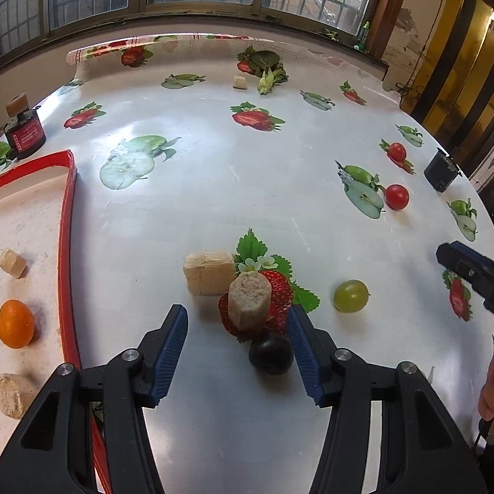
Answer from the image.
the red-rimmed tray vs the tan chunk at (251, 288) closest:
tan chunk
